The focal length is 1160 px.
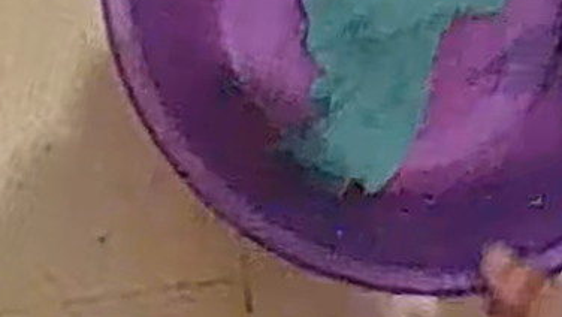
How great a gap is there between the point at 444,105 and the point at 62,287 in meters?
0.286

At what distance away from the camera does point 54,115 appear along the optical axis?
0.773 meters

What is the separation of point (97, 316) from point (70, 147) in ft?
0.378

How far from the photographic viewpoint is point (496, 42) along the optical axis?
0.793 meters

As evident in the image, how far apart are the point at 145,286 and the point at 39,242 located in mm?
76

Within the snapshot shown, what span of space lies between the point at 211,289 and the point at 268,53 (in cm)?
16.4

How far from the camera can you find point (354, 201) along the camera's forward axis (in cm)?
78.3

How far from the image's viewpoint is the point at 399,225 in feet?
2.557

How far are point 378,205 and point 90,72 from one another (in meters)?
0.211

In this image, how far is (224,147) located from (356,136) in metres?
0.089

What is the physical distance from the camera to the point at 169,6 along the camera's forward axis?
2.516ft

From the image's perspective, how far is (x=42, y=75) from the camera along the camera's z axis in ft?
2.532

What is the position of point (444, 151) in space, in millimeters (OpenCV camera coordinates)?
(111, -5, 788)

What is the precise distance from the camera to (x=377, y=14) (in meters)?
0.779

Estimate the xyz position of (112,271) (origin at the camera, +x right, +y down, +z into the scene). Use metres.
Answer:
(-0.113, 0.076, 0.787)

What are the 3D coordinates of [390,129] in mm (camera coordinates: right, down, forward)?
(74, -20, 786)

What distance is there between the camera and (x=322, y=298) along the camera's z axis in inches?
31.70

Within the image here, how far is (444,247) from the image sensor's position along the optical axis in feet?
2.547
